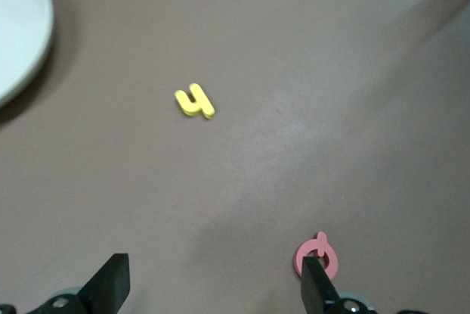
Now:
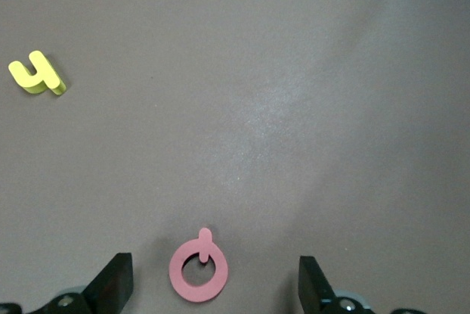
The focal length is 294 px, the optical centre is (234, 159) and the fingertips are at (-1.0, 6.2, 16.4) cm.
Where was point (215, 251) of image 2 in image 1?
[329, 249]
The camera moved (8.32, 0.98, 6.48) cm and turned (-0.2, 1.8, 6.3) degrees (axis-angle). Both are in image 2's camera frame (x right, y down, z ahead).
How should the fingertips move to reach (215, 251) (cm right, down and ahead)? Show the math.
Same point in image 1: (329, 249)
Lens distortion: small
Corrected for the turn = (329, 249) rotated by (0.2, -1.8, -6.3) degrees = (328, 237)
Disparity in x = 328 - 215 = 113 px
Pixels from centre = 328 - 234 = 94 px
Depth = (focal length × move right - pixels from centre × move ahead) / disparity = (294 × 8.32 - 94 × 6.48) / 113 = (2446.08 - 609.12) / 113 = 1836.96 / 113 = 16.3 cm
Right of the camera = (x - centre x) × depth / focal length = (215 - 234) × 16.3 / 294 = -1.1 cm
Down from the camera = (y - centre y) × depth / focal length = (251 - 159) × 16.3 / 294 = 5.1 cm
From the fingertips = (right, down, depth) - fingertips = (-1.1, 5.1, 16.3) - (-1.0, 6.2, 16.4) = (-0.1, -1.1, -0.1) cm
Between the fingers? maybe
